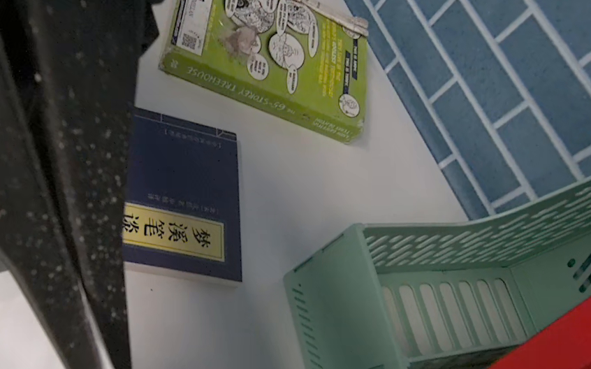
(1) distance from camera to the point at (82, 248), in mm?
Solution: approximately 79 mm
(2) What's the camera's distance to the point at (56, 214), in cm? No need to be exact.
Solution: approximately 8 cm
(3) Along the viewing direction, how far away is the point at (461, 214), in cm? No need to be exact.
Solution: approximately 55 cm
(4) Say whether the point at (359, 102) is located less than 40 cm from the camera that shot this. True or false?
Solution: false
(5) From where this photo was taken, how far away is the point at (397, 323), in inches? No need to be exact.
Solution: approximately 17 in
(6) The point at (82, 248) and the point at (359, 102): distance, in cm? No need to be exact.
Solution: approximately 44 cm
